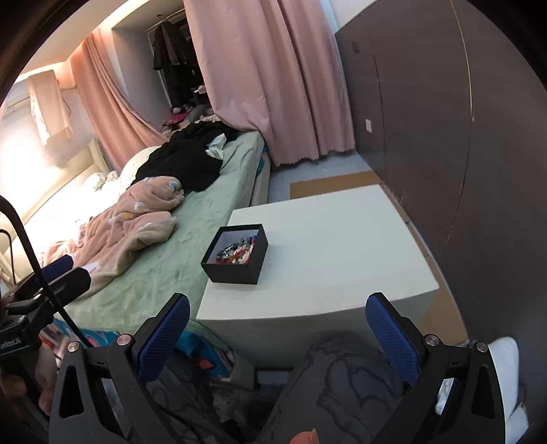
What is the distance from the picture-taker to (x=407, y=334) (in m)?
0.068

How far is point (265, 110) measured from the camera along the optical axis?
141.7cm

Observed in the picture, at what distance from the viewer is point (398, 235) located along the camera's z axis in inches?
15.14

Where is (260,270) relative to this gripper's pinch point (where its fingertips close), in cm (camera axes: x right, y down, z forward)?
(-3.3, 3.6, 29.1)

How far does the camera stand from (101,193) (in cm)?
145.5

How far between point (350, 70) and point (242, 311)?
5.825ft

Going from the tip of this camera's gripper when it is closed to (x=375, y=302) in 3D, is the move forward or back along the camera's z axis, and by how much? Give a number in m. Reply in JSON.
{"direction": "back", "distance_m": 0.031}

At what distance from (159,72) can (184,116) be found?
86.5 centimetres

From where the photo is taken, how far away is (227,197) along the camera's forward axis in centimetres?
72.5

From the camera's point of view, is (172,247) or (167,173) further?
(167,173)

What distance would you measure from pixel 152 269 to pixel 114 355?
0.535m

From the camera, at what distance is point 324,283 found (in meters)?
0.356

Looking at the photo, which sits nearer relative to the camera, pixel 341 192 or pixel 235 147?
pixel 341 192

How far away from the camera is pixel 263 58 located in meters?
1.188

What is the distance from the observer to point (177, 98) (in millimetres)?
1794

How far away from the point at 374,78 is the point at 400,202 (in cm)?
78.6

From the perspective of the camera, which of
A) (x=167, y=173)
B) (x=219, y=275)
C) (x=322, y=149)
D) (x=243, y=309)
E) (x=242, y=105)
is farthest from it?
(x=322, y=149)

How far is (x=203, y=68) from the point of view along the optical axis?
1.166 m

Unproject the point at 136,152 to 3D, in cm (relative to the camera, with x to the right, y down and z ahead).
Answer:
(-151.1, -88.7, 178.5)

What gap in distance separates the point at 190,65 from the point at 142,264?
7.778ft

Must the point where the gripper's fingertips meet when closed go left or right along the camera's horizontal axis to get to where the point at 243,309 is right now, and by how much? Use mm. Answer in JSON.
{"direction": "left", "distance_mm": 59}

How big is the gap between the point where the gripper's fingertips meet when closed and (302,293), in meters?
0.235

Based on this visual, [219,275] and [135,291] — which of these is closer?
[219,275]

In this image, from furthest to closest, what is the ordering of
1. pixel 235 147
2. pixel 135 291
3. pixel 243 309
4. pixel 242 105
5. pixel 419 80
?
pixel 242 105 → pixel 235 147 → pixel 419 80 → pixel 135 291 → pixel 243 309

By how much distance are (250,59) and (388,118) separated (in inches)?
42.90

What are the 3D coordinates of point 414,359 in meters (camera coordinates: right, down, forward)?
(0.052, 0.047, 0.056)

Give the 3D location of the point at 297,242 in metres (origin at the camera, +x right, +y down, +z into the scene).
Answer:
(0.047, 0.017, 0.457)
